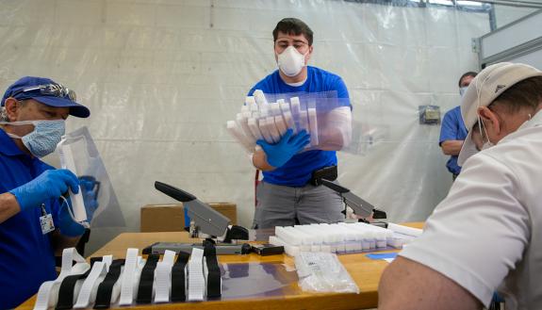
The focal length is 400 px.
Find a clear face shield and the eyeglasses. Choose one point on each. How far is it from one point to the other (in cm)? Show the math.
Clear face shield: at (90, 181), depth ≈ 124.6 cm
Eyeglasses: at (47, 91), depth ≈ 127.9 cm
Difference across the image ≈ 31.9 cm
Depth difference = 127.9 − 124.6 = 3.3 cm
Distance = √(difference across the image² + depth difference²) = √(31.9² + 3.3²) = 32.1 cm
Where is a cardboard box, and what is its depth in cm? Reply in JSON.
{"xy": [177, 216], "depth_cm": 218.4}
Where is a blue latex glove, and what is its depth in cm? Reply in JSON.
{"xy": [45, 187], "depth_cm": 111.0}
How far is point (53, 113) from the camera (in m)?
1.302
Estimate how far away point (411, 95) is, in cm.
270.0
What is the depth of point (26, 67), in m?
2.278
